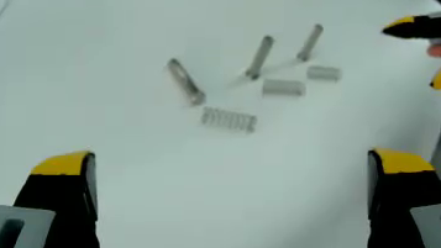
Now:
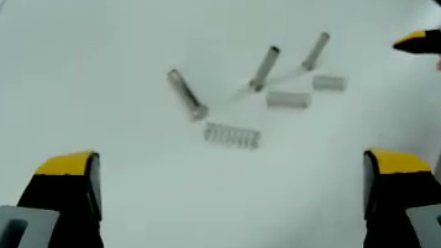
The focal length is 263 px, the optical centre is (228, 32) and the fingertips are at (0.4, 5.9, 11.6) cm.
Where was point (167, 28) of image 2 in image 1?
[166, 22]
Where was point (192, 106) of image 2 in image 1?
[190, 92]
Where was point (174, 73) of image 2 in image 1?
[173, 62]
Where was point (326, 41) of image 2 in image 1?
[320, 33]
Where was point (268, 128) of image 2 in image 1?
[264, 114]
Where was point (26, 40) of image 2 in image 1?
[31, 34]
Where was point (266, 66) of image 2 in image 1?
[261, 55]
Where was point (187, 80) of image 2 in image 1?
[186, 68]
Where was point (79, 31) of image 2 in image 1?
[82, 26]
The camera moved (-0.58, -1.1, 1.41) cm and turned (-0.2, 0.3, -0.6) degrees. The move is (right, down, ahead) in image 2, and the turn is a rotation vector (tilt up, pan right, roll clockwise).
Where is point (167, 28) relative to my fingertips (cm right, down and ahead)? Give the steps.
Same point in image 1: (166, 22)
Lens distortion: small
With the camera's turn undone = (166, 22) rotated by (0.2, -0.3, 0.6) degrees = (165, 20)
Shift in y = 20 − 28 = -8 px, too small to triangulate
Depth by eye ≈ 32.9 cm
Right of the camera = (x − centre x) × depth / focal length = (167 − 228) × 32.9 / 263 = -7.6 cm
Down from the camera = (y − centre y) × depth / focal length = (28 − 32) × 32.9 / 263 = -0.5 cm
Offset = (right, down, depth) − fingertips = (-7.6, -0.5, 32.9) − (0.4, 5.9, 11.6) = (-8.0, -6.4, 21.3) cm
Would closing now pinch that exact spot? no
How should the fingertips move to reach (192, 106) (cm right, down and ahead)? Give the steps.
Same point in image 1: (190, 92)
Lens distortion: too large to triangulate
Depth by eye ≈ 23.7 cm
Right of the camera ≈ -3.4 cm
Down from the camera ≈ 6.9 cm
Offset = (right, down, depth) − fingertips = (-3.4, 6.9, 23.7) − (0.4, 5.9, 11.6) = (-3.8, 1.0, 12.1) cm
Would closing now pinch that exact spot? no
